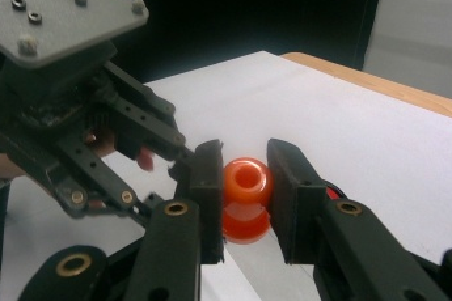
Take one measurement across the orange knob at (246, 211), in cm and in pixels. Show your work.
True span ≈ 2.8 cm
Opposite edges: (246, 243), (248, 159)
Span in the image = √((248 - 246)² + (243 - 159)²) = 84 px
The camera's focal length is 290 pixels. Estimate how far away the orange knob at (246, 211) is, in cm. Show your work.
Distance from the camera = focal length · true span / span in the image = 290 · 2.8 / 84 = 9.7 cm
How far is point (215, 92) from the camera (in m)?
0.470
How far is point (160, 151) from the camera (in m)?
0.172
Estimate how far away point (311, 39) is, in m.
1.071
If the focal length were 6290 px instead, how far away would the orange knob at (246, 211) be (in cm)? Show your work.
Distance from the camera = focal length · true span / span in the image = 6290 · 2.8 / 84 = 209.7 cm
